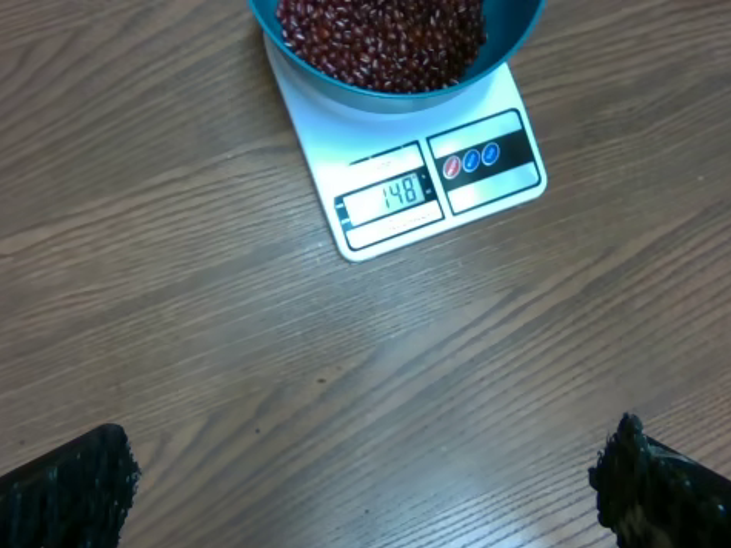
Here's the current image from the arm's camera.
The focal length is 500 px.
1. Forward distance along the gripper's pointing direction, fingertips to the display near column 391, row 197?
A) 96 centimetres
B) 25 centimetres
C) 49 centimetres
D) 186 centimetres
B
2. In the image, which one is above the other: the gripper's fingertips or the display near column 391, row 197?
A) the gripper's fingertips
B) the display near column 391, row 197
B
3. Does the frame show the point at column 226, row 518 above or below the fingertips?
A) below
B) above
A
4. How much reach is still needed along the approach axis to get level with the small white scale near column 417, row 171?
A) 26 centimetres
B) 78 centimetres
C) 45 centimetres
A
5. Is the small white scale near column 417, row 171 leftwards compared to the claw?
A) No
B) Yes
A
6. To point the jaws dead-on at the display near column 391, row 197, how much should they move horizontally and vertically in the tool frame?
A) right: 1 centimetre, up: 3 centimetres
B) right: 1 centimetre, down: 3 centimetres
B
